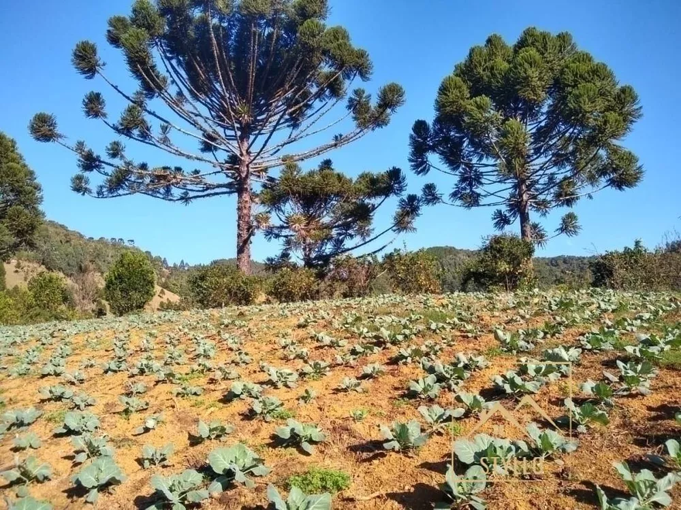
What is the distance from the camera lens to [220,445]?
9.52 ft

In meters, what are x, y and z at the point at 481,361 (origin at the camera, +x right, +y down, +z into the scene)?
(1.13, 0.86, 3.74)

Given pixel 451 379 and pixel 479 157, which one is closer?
pixel 451 379

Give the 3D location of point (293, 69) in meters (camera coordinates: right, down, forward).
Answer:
(-2.19, -8.58, 21.52)

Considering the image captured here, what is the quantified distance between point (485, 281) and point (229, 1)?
51.3 ft

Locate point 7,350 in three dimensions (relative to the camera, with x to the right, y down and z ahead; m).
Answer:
(-4.90, 1.41, 6.85)

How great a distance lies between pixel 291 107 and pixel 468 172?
9015 millimetres

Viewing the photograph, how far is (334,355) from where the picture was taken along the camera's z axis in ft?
15.4

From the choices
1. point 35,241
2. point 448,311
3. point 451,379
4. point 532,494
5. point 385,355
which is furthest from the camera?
point 35,241

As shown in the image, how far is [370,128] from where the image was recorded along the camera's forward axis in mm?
22609

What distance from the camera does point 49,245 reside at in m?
56.1

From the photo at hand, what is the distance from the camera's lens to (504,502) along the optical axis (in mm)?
1957

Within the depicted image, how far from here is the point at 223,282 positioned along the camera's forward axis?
15.8 meters

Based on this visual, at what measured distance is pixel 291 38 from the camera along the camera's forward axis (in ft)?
71.1

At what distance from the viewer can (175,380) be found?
434cm

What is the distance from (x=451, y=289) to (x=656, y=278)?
1265 centimetres

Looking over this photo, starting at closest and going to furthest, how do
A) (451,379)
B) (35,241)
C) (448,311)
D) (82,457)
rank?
(82,457), (451,379), (448,311), (35,241)

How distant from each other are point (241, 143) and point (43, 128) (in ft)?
26.4

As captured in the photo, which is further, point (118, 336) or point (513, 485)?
point (118, 336)

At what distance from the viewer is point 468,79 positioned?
2222 centimetres

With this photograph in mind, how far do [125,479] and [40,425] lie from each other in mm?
1647

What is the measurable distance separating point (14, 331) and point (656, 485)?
11.0m

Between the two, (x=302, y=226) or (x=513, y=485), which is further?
(x=302, y=226)
